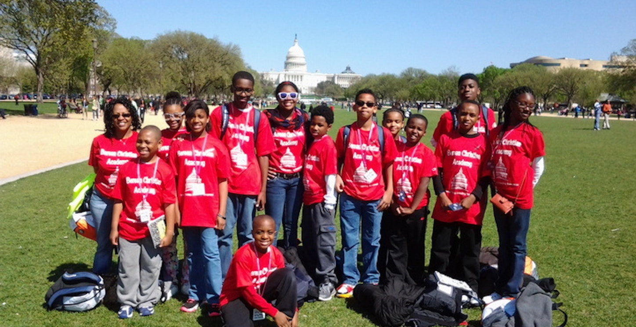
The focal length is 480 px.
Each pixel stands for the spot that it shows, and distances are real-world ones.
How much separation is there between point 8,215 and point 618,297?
8.16m

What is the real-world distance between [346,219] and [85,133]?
21869 millimetres

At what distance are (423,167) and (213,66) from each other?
179ft

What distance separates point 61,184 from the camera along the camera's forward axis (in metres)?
9.99

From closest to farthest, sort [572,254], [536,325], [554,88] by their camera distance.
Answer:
[536,325] → [572,254] → [554,88]

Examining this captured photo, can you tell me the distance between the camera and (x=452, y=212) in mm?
4527

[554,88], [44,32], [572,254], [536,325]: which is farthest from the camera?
[554,88]

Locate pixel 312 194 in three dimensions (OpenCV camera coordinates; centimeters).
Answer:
(-5, 30, 465)

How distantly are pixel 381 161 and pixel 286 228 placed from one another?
126 cm

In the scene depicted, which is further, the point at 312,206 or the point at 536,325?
the point at 312,206

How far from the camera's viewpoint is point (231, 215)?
175 inches

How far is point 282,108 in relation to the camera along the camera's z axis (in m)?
4.84

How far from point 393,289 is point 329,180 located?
3.82ft

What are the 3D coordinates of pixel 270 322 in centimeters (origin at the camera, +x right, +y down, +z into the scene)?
(-41, 139, 418)

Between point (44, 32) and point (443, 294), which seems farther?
point (44, 32)

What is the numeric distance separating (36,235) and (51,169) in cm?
642

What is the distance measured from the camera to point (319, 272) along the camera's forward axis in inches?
184

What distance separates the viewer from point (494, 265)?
501 centimetres

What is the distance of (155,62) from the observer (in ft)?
174

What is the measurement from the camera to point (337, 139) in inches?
187

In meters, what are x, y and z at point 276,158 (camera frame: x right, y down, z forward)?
(-0.42, -0.05, 4.75)

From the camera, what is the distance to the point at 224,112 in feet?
14.8
